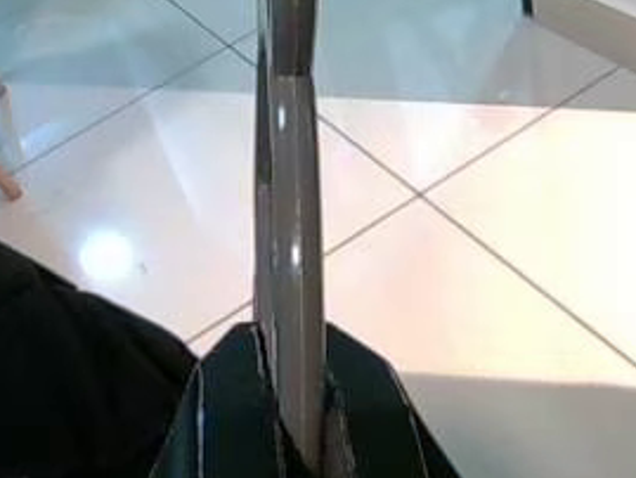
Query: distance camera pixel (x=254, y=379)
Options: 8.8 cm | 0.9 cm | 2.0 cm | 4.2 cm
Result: 8.8 cm
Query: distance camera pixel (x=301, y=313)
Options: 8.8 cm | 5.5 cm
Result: 8.8 cm
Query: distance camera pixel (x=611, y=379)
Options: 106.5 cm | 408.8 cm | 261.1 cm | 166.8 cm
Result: 106.5 cm
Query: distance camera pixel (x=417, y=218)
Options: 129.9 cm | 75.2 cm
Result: 129.9 cm
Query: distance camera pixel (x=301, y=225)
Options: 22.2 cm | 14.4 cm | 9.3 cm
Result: 9.3 cm
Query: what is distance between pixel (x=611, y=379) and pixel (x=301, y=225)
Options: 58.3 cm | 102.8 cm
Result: 102.8 cm
